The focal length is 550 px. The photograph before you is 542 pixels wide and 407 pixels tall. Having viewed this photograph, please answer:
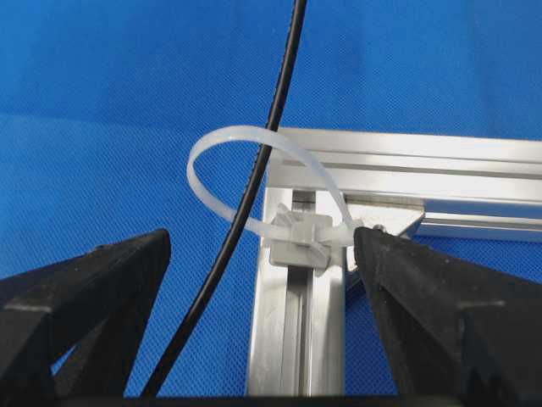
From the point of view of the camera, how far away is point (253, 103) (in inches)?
9.35

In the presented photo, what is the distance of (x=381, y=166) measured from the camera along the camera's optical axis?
191 millimetres

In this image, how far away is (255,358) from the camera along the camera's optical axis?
166 millimetres

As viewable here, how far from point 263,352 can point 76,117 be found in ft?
0.456

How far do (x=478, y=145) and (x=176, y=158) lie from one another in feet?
0.382

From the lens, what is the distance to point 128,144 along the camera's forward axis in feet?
0.759

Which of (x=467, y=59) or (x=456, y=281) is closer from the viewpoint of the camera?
(x=456, y=281)

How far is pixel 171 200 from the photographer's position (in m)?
0.217

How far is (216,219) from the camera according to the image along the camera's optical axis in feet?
0.693

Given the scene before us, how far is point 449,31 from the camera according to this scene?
9.83 inches

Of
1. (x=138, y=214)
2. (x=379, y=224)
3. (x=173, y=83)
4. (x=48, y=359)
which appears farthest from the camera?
(x=173, y=83)

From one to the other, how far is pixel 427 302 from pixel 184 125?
0.158 metres

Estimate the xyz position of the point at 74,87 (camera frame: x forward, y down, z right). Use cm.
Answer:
(25.0, -5.6, -8.8)

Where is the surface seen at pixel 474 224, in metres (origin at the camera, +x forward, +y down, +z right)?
(0.193, 0.005, 0.073)

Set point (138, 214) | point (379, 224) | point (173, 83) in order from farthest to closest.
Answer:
point (173, 83) > point (138, 214) > point (379, 224)

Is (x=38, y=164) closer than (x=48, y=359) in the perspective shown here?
No

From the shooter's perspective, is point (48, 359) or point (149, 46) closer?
point (48, 359)

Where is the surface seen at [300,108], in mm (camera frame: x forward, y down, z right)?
(235, -44, 14)

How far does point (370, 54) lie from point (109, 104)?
0.118 m

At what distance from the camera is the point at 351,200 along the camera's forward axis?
188mm

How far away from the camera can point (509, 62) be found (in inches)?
9.40

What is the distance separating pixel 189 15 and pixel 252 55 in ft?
0.139

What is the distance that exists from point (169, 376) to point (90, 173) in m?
0.091
